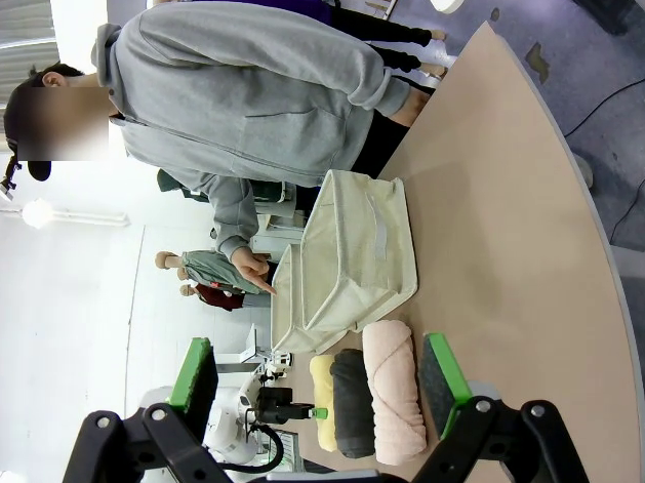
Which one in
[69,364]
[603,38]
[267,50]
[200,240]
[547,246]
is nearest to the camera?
[547,246]

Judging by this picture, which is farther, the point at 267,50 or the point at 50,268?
the point at 50,268

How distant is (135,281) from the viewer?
4.454 meters

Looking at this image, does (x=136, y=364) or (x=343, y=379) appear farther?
(x=136, y=364)

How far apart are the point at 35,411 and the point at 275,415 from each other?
426.1 cm

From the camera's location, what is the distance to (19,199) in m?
3.855

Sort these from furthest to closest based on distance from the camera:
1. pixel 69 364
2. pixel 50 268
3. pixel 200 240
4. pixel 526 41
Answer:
pixel 200 240
pixel 50 268
pixel 69 364
pixel 526 41

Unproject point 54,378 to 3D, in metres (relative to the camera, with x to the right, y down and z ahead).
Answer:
(-3.170, 1.603, 3.365)

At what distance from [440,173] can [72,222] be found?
528.7cm

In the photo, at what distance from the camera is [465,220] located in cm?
46.6

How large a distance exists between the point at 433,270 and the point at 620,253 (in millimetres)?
793

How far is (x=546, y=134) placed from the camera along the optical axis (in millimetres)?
332

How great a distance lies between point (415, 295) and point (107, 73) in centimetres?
69.5

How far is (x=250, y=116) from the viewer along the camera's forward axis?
0.646m

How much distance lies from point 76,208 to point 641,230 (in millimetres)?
5528

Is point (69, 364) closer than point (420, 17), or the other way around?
point (420, 17)

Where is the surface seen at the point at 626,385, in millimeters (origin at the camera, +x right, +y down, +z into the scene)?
(249, 116, 214)

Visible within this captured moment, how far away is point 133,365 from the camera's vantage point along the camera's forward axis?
3.959 meters

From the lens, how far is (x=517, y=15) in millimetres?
1243

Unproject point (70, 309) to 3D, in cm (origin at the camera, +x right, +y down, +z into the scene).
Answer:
(-316.1, 83.0, 385.2)

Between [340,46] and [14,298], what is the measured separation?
16.572 ft

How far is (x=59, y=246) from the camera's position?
13.511 ft

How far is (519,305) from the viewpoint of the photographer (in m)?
0.358
